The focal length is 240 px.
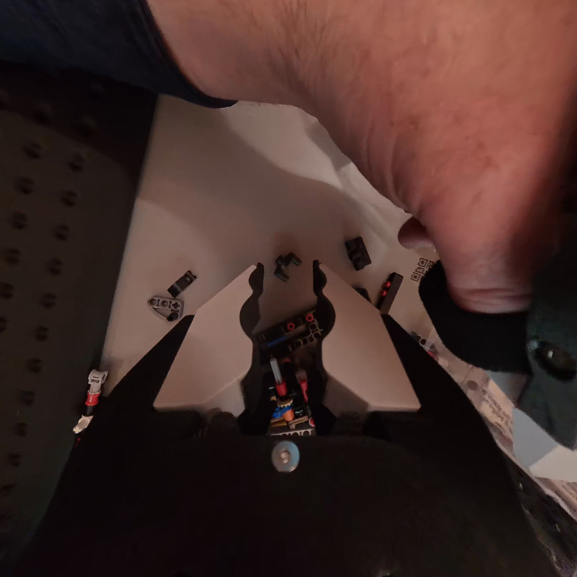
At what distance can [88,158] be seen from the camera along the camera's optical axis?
0.491ft

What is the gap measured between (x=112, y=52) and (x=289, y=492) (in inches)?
6.39

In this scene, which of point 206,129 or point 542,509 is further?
point 206,129

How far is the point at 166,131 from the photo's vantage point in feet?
0.566

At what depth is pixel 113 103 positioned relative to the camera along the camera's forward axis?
0.151 metres

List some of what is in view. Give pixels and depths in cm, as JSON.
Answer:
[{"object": "table", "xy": [203, 203], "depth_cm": 18.0}]

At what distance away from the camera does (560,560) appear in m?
0.098

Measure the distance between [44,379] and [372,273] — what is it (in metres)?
0.243

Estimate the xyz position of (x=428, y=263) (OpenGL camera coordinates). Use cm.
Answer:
(12.1, 2.1, -20.9)

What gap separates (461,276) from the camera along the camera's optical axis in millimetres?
68

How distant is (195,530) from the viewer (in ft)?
0.131

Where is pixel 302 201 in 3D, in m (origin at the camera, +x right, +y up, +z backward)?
(0.011, 0.069, -0.190)

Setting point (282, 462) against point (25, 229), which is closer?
point (282, 462)

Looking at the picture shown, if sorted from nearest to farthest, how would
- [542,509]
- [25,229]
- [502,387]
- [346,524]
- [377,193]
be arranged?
[346,524] < [502,387] < [542,509] < [25,229] < [377,193]

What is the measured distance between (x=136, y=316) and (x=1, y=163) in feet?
0.382

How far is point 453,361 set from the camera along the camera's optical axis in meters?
0.195

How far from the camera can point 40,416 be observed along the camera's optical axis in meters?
0.158

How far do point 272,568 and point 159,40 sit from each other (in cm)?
15.0
